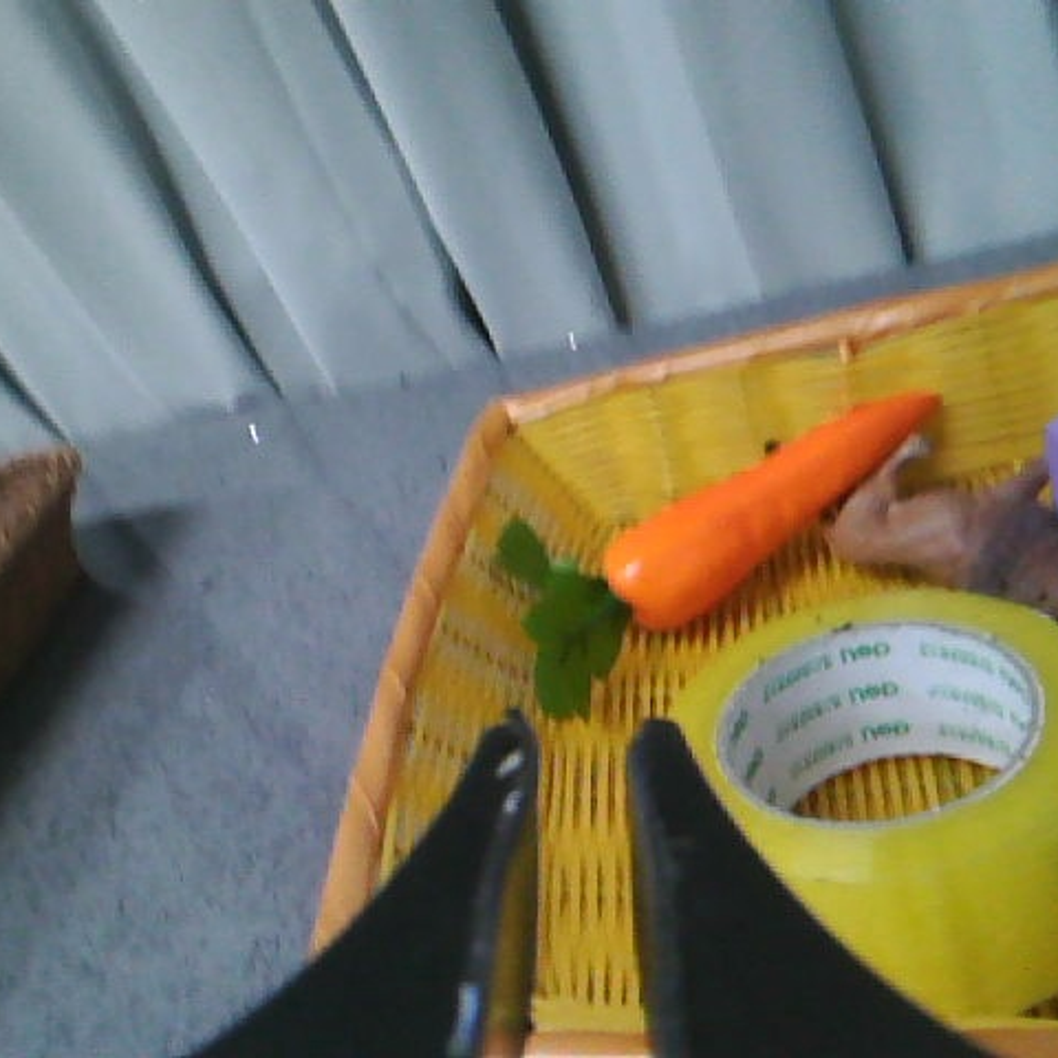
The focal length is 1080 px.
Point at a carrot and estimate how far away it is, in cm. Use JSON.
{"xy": [684, 556], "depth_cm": 38.0}
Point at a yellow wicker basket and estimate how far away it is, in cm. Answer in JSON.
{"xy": [583, 457], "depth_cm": 45.5}
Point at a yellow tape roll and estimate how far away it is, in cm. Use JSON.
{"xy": [984, 902], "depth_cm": 23.1}
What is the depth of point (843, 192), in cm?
56.3
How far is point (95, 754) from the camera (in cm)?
47.5
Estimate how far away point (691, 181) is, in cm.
57.4
